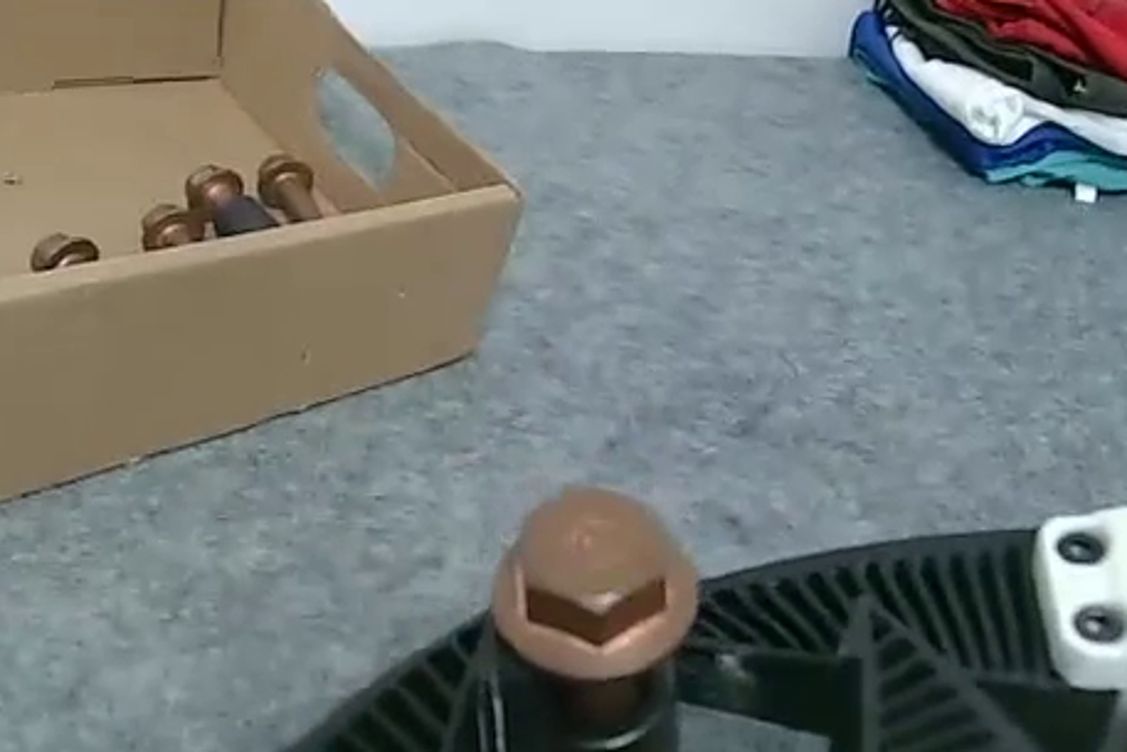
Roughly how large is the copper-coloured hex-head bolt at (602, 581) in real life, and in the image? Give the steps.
True size ≈ 1.9 cm
Endpoints: (551, 672), (645, 507)
Size in the image = √((645 - 551)² + (672 - 507)²) = 190 px
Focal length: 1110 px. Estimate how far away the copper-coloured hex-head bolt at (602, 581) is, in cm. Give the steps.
Distance = focal length · true size / size in the image = 1110 · 1.9 / 190 = 11.1 cm
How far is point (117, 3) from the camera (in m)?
0.41
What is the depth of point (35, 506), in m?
0.29
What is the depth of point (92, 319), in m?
0.27
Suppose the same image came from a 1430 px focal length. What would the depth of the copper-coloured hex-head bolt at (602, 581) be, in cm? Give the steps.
Distance = focal length · true size / size in the image = 1430 · 1.9 / 190 = 14.3 cm
